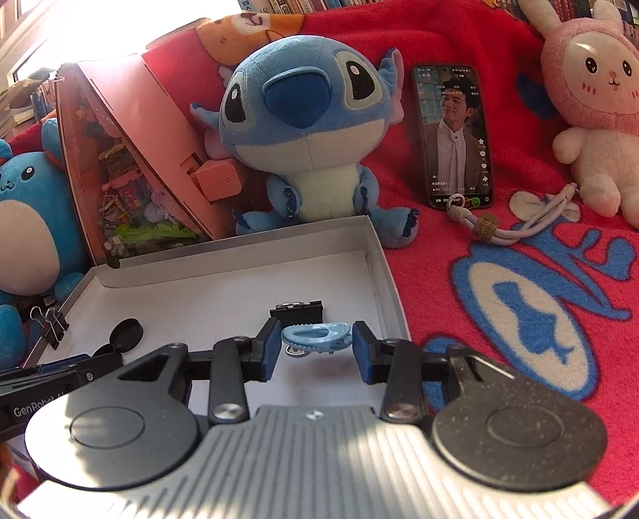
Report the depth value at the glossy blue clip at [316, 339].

13.4 centimeters.

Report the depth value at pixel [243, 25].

24.8 centimeters.

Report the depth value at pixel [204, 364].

8.4 centimeters.

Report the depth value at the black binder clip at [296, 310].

19.0 centimeters.

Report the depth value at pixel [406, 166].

30.3 centimeters.

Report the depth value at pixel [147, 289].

26.4 centimeters.

